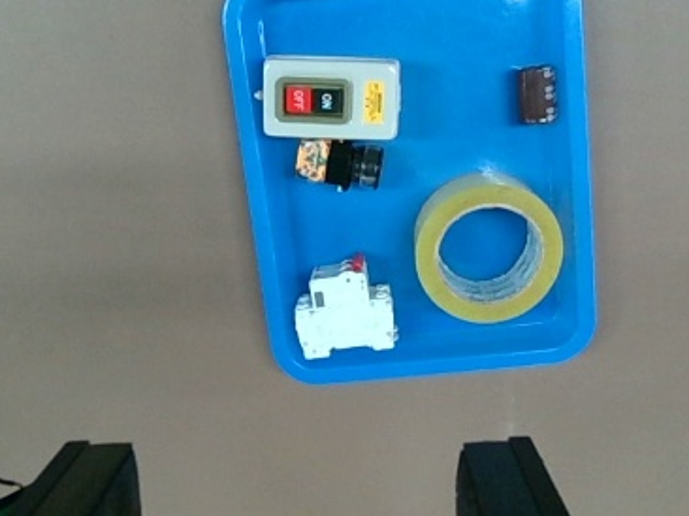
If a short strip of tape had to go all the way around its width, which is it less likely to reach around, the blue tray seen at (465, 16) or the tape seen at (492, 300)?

The blue tray.

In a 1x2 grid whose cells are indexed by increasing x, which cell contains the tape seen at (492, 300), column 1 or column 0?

Column 1.

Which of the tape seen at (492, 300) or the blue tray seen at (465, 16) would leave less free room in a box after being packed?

The blue tray.

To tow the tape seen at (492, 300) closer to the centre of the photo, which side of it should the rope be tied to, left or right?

Left.

